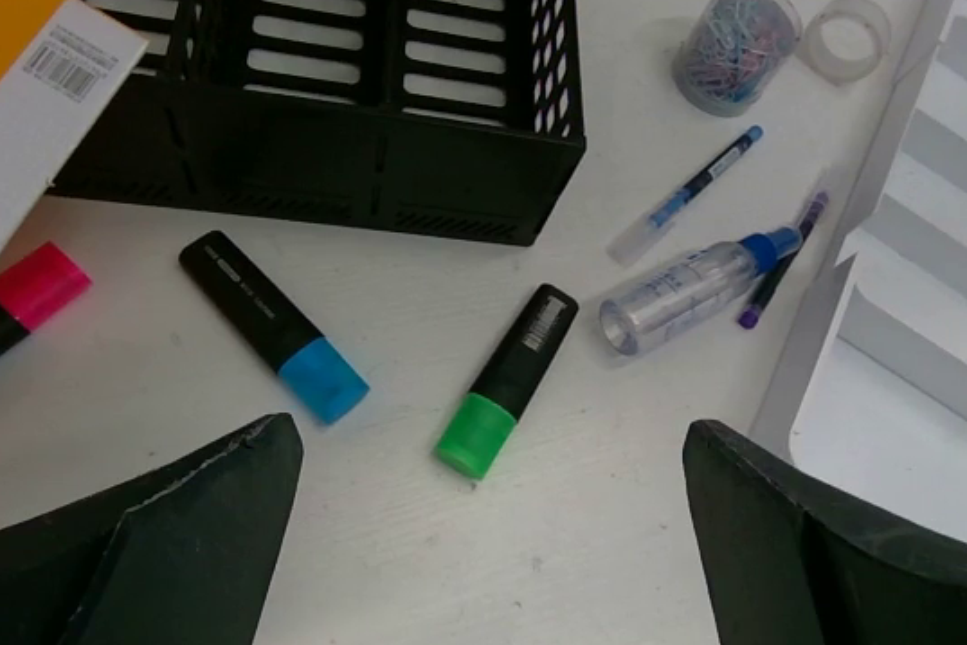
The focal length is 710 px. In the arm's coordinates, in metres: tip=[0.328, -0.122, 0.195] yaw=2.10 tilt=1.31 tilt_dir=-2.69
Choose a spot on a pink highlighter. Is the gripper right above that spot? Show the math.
Pink highlighter: at (15, 303)
Going straight down, the gripper lands at: (398, 554)
Gap right in the picture ≈ -0.167 m
Gap up in the picture ≈ 0.092 m
Picture right, in the arm's axes = (cos(yaw), sin(yaw)) = (cos(2.10), sin(2.10)) = (-0.505, 0.863)
Picture up, in the arm's axes = (-sin(yaw), cos(yaw)) = (-0.863, -0.505)
Move = gap right * picture right + gap up * picture up = -0.167 * (-0.505, 0.863) + 0.092 * (-0.863, -0.505) = (0.005, -0.191) m
Target = tip + move = (0.328, -0.122) + (0.005, -0.191) = (0.333, -0.313) m
Distance to move = sqrt(0.005^2 + (-0.191)^2) = 0.191 m
Lined up (within 0.02 m)? 0.191 >= 0.02, so no
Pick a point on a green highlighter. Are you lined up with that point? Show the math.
Green highlighter: at (506, 381)
Going straight down, the gripper lands at: (398, 554)
Gap right in the picture ≈ 0.043 m
Gap up in the picture ≈ 0.078 m
Picture right, in the arm's axes = (cos(yaw), sin(yaw)) = (cos(2.10), sin(2.10)) = (-0.505, 0.863)
Picture up, in the arm's axes = (-sin(yaw), cos(yaw)) = (-0.863, -0.505)
Move = gap right * picture right + gap up * picture up = 0.043 * (-0.505, 0.863) + 0.078 * (-0.863, -0.505) = (-0.089, -0.002) m
Target = tip + move = (0.328, -0.122) + (-0.089, -0.002) = (0.239, -0.124) m
Distance to move = sqrt((-0.089)^2 + (-0.002)^2) = 0.089 m
Lined up (within 0.02 m)? 0.089 >= 0.02, so no
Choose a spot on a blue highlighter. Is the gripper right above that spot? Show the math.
Blue highlighter: at (276, 352)
Going straight down, the gripper lands at: (398, 554)
Gap right in the picture ≈ -0.061 m
Gap up in the picture ≈ 0.082 m
Picture right, in the arm's axes = (cos(yaw), sin(yaw)) = (cos(2.10), sin(2.10)) = (-0.505, 0.863)
Picture up, in the arm's axes = (-sin(yaw), cos(yaw)) = (-0.863, -0.505)
Move = gap right * picture right + gap up * picture up = -0.061 * (-0.505, 0.863) + 0.082 * (-0.863, -0.505) = (-0.040, -0.094) m
Target = tip + move = (0.328, -0.122) + (-0.040, -0.094) = (0.288, -0.216) m
Distance to move = sqrt((-0.040)^2 + (-0.094)^2) = 0.102 m
Lined up (within 0.02 m)? 0.102 >= 0.02, so no
